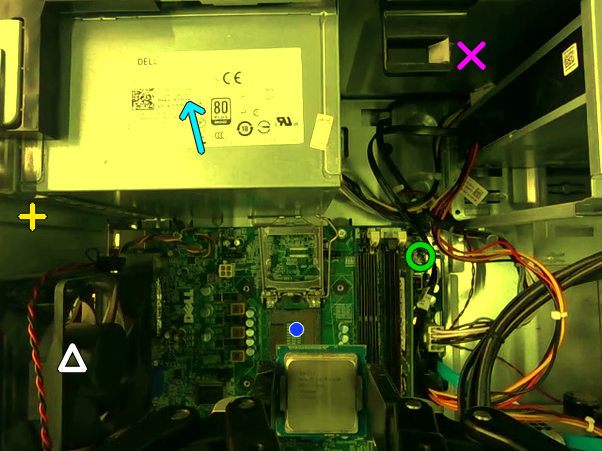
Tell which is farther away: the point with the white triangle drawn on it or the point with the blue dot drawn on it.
point with the blue dot drawn on it

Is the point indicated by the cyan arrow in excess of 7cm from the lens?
Yes

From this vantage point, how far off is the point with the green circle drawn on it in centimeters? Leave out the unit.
29.8

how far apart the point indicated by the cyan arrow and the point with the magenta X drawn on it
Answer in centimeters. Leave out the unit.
17.1

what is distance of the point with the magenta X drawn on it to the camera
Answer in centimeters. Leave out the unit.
22.2

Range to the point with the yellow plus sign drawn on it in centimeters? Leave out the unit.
17.5

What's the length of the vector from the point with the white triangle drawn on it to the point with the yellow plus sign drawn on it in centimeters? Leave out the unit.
7.1

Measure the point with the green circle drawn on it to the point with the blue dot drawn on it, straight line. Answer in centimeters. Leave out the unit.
11.5

